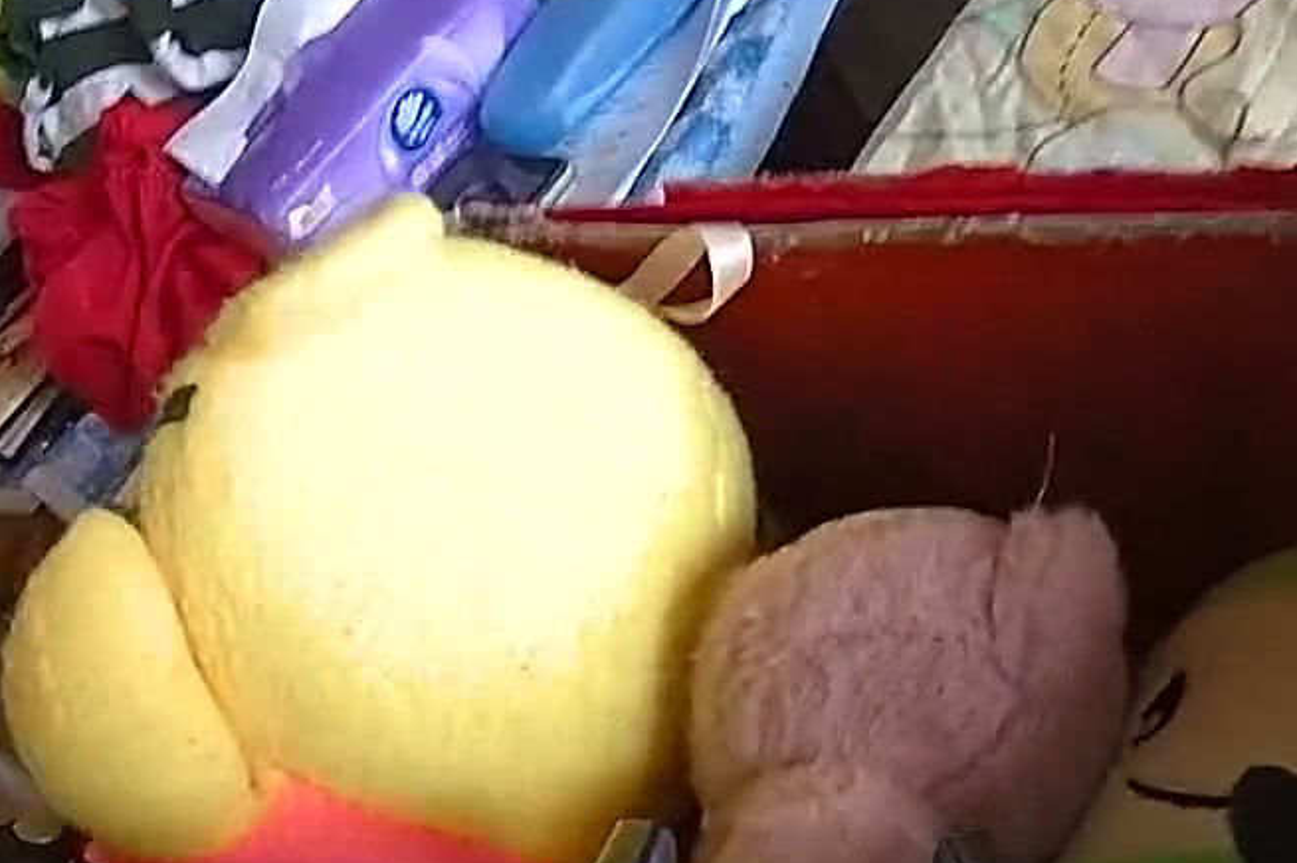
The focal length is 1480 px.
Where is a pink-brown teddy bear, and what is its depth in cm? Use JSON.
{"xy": [909, 679], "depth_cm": 18.9}
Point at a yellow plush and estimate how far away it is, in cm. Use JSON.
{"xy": [436, 527], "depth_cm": 19.4}
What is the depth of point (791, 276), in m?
0.230
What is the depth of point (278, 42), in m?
0.598
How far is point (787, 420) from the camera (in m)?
0.247
